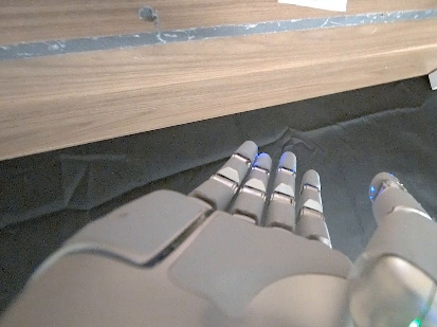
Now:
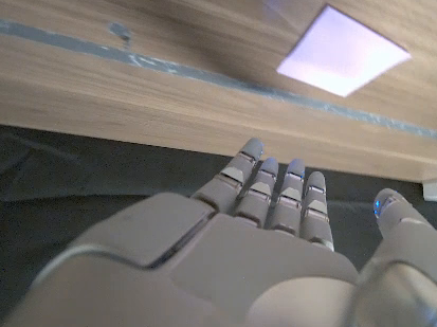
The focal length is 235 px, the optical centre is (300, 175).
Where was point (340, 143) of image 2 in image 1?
[343, 58]
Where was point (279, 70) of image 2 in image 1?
[280, 0]
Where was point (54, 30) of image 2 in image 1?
[98, 34]
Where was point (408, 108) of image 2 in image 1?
out of view
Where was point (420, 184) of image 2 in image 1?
[426, 76]
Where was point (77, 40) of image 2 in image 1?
[115, 37]
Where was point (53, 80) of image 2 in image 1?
[97, 86]
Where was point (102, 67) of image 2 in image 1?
[135, 56]
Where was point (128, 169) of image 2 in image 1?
[168, 152]
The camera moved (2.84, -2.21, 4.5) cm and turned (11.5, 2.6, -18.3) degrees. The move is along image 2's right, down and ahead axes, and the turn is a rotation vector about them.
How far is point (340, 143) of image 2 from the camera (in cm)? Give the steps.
Match in image 1: (343, 58)
Lens distortion: small, but non-square pixels can throw off triangulation
Depth ≈ 34.1 cm
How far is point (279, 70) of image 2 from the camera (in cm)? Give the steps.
Match in image 1: (280, 0)
Lens distortion: small, but non-square pixels can throw off triangulation
Depth ≈ 18.6 cm
